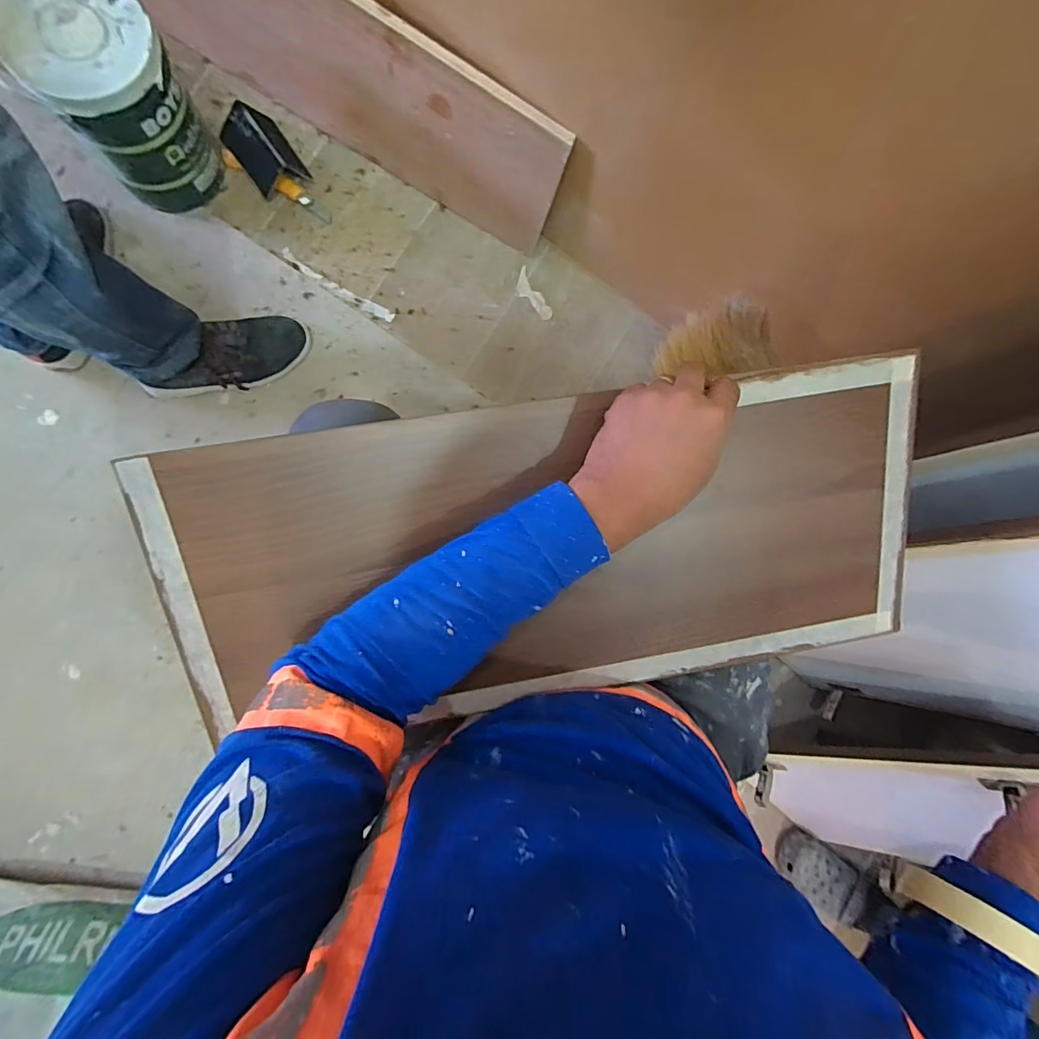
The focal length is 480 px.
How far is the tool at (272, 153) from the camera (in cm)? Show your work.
Edges: (232, 104), (308, 205)
Actual span across the view ≈ 20.0 cm
Span in pixels = sqrt((308 - 232)^2 + (205 - 104)^2) = 126 px
Distance from the camera = focal length * actual span / span in pixels = 480 * 20.0 / 126 = 76.2 cm
